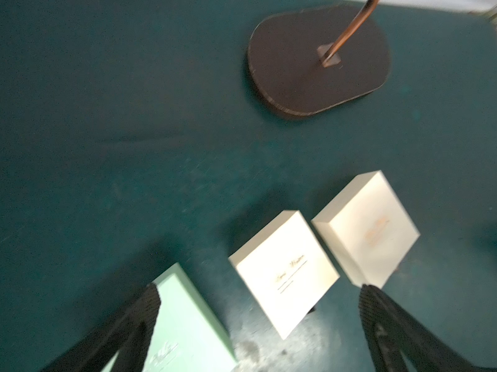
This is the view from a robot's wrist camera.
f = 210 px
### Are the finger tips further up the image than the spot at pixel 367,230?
No.

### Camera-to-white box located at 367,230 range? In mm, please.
231 mm.

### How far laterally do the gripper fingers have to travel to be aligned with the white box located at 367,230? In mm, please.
Right by 118 mm.

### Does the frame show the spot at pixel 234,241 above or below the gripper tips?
Above.

